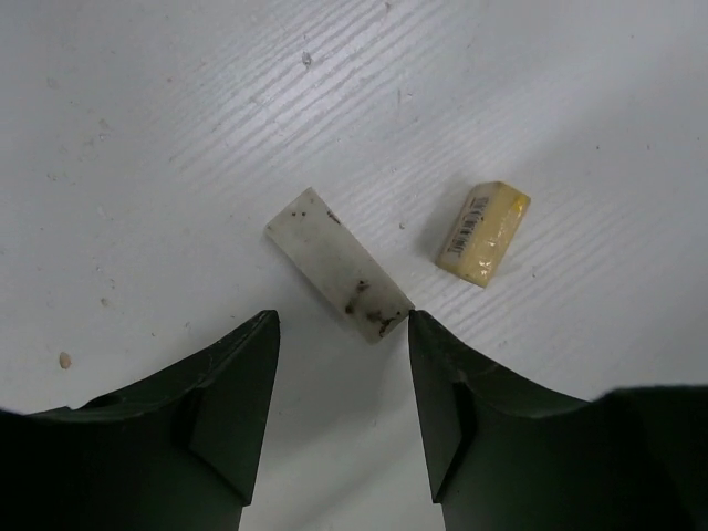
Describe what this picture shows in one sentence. Two dark gripper fingers reach over a pale, slightly dirty surface where a whitish rectangular piece with dark smudges and a small yellowish block with a barcode are lying.
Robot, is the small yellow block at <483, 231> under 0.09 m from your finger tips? yes
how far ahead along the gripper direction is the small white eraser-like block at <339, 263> about 0.016 m
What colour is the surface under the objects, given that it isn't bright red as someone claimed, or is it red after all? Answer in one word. White
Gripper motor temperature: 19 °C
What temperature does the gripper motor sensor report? 19 °C
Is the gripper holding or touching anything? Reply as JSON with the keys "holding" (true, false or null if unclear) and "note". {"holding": false, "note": "The fingers are open with nothing gripped between them; the tip of the right finger is at the corner of the whitish piece and may be touching it."}
